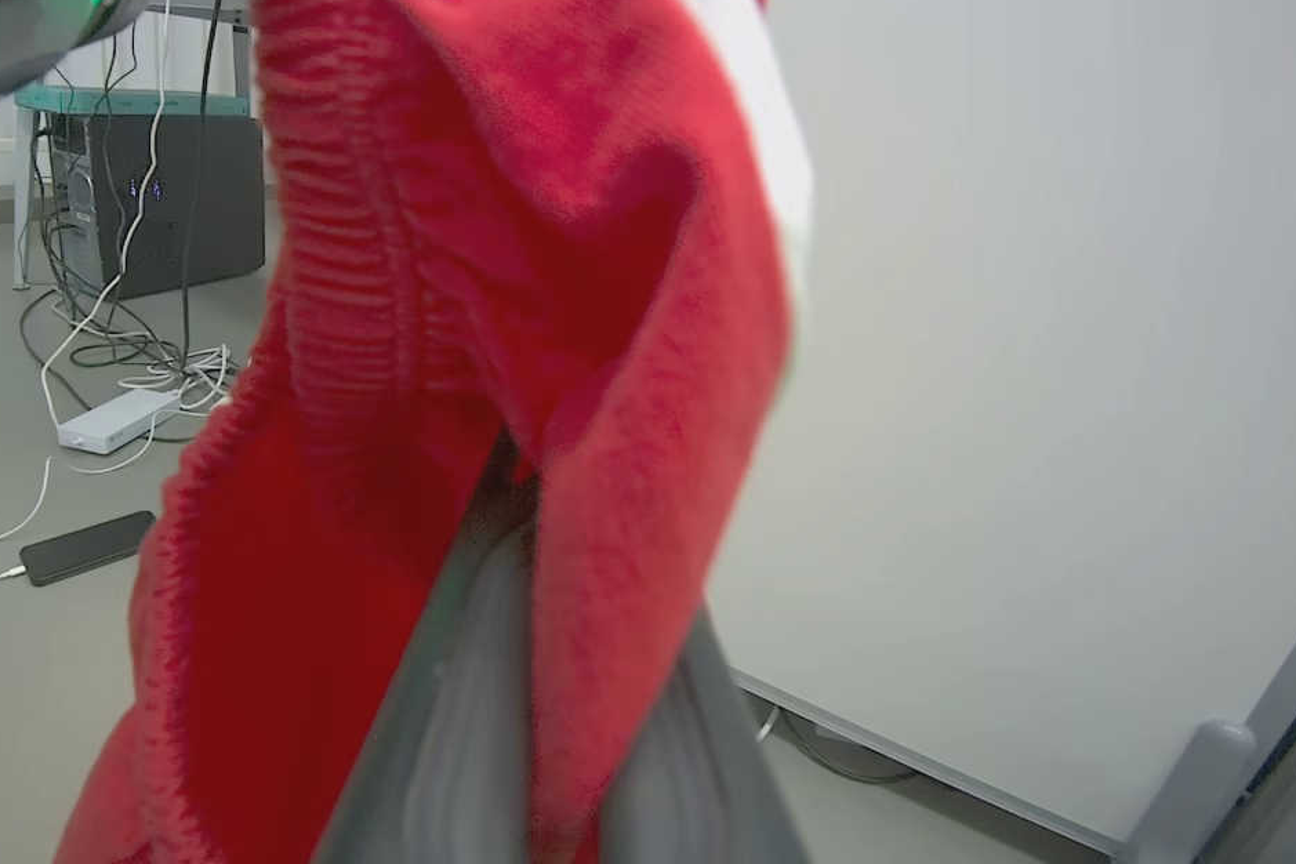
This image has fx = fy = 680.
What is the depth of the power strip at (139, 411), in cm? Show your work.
Physical span ≈ 20.6 cm
Opposite edges: (68, 446), (179, 393)
Span in the image = √((179 − 68)² + (446 − 393)²) = 123 px
Depth = focal length × physical span ÷ span in the image = 680 × 20.6 ÷ 123 = 113.9 cm
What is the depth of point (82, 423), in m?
1.123
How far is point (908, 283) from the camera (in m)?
0.554
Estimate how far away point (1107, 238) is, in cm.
48.0
